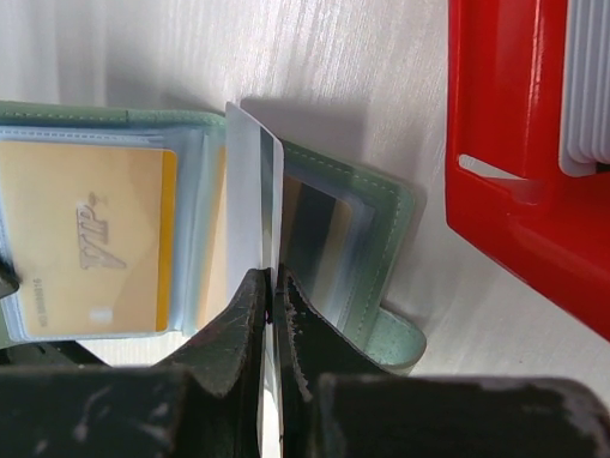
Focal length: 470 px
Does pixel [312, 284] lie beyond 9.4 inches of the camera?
no
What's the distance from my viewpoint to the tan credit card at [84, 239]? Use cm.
roughly 16.8 centimeters
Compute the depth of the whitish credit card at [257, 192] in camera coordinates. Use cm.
roughly 14.4 centimeters
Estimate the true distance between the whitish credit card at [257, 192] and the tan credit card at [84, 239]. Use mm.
roughly 72 millimeters
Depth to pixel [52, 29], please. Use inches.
roughly 7.3 inches
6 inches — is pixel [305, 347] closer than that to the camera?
yes
